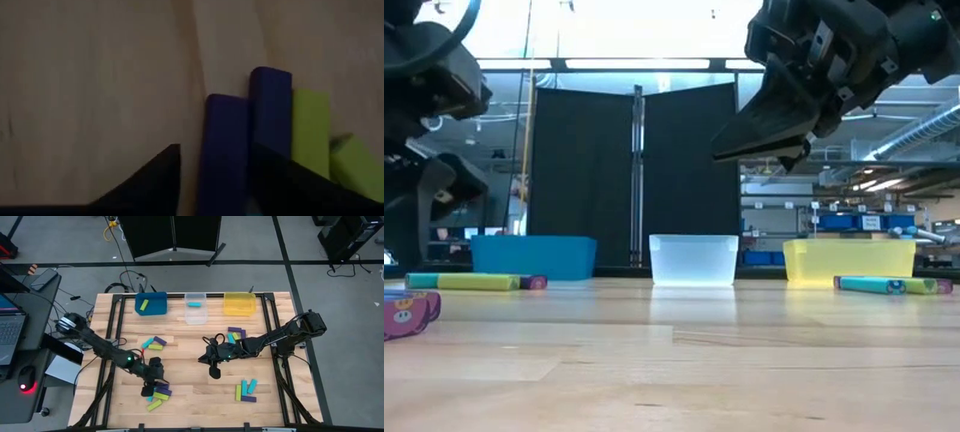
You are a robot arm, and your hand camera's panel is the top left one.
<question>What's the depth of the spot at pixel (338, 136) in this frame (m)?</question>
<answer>0.161 m</answer>
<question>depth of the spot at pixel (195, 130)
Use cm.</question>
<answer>14.5 cm</answer>
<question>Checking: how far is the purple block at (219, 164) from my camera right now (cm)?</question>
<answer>12.8 cm</answer>
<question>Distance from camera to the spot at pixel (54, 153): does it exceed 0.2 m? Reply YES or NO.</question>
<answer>NO</answer>
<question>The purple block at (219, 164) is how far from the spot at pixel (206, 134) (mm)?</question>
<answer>18 mm</answer>
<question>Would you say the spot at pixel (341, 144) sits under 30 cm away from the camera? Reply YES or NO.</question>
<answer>YES</answer>
